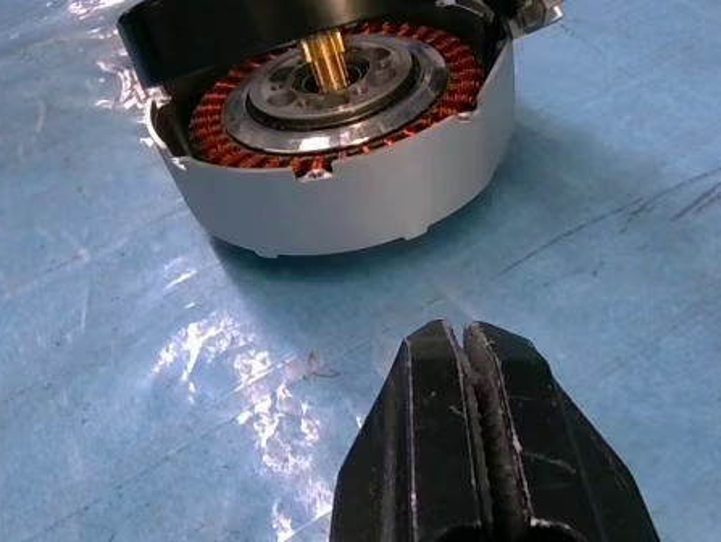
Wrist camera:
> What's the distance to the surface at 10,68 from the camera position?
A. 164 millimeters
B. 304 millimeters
B
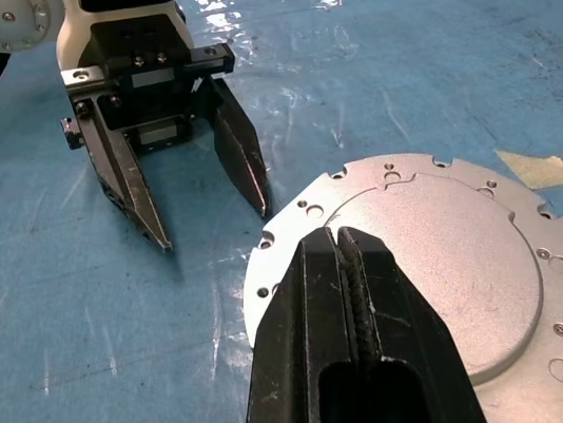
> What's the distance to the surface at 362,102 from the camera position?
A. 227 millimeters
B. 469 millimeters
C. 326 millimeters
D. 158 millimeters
A
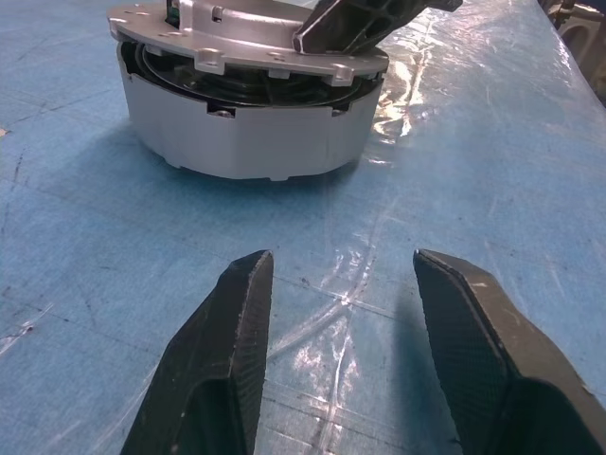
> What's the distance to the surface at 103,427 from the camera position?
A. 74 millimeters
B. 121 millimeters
A
